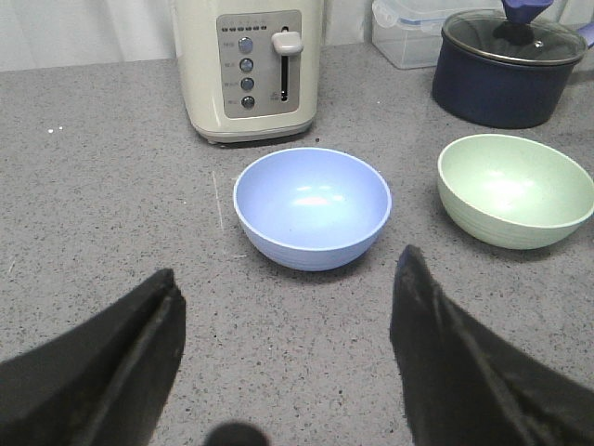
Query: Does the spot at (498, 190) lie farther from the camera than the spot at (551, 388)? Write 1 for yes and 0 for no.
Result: 1
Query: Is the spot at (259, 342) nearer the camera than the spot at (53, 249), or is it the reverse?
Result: the spot at (259, 342)
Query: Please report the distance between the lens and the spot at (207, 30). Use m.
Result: 0.429 meters
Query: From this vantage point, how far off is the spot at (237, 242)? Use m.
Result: 0.416 meters
